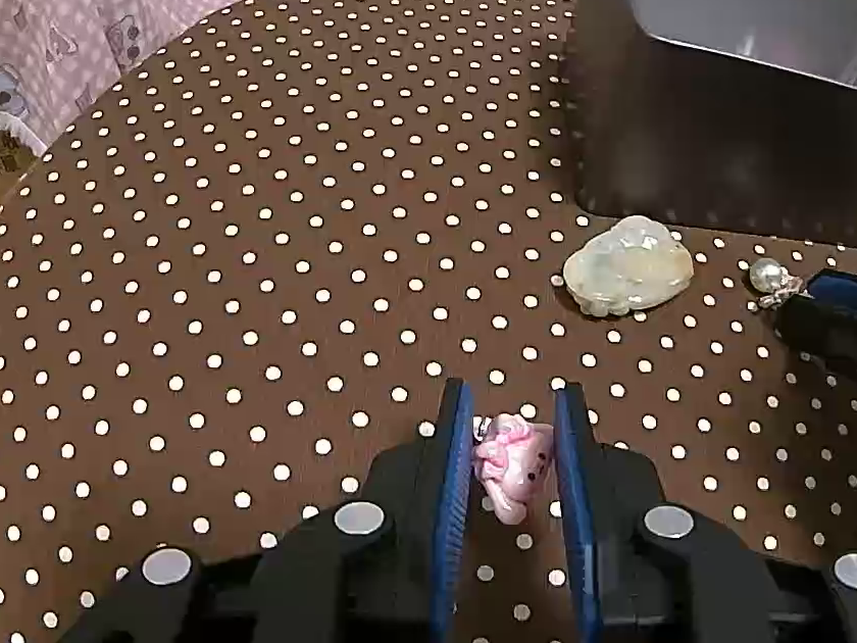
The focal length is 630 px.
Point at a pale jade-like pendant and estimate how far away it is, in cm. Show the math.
Location: (626, 267)
Endpoints: (605, 232), (650, 308)
Size in pixels = √((650 - 605)² + (308 - 232)²) = 88 px
Physical size ≈ 2.7 cm
Distance from the camera = focal length × physical size / size in pixels = 630 × 2.7 / 88 = 19.3 cm
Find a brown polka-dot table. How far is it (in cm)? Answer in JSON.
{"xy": [206, 301], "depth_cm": 15.7}
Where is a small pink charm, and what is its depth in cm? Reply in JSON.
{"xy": [512, 470], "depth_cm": 11.9}
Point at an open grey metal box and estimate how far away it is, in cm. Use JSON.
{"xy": [757, 117], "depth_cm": 17.4}
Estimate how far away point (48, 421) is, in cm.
12.3
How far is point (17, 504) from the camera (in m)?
0.107
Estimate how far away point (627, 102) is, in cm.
17.3
